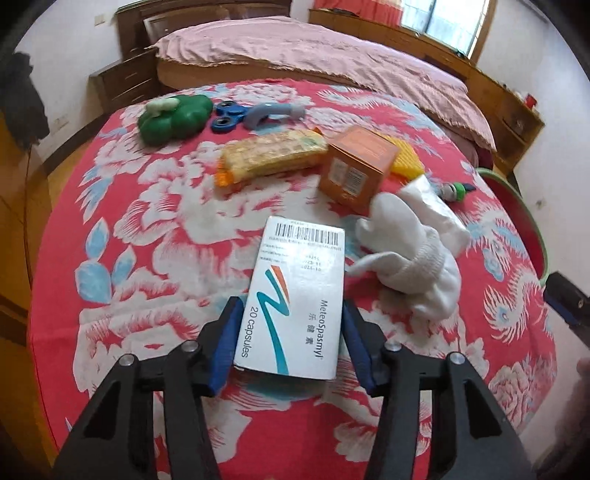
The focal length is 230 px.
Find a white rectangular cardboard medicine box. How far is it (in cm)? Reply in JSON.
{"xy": [290, 331], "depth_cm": 10.2}
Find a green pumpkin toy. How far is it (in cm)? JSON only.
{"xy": [179, 117], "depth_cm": 18.7}
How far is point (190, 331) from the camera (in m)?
0.115
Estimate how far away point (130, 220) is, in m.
0.147
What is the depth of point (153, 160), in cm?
18.5
